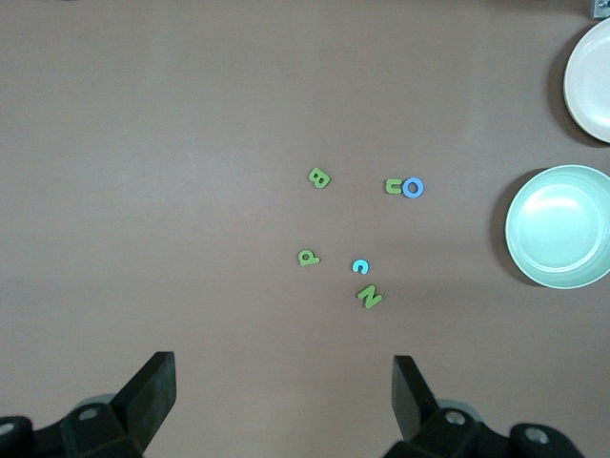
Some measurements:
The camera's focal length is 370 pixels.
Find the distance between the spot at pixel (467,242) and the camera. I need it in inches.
about 24in

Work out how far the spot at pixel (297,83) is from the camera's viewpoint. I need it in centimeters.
about 60cm

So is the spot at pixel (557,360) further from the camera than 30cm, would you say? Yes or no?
yes

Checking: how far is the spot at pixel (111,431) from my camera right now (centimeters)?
about 10cm

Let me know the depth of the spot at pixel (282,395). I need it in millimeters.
about 636mm

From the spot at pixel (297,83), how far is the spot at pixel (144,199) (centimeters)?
about 32cm

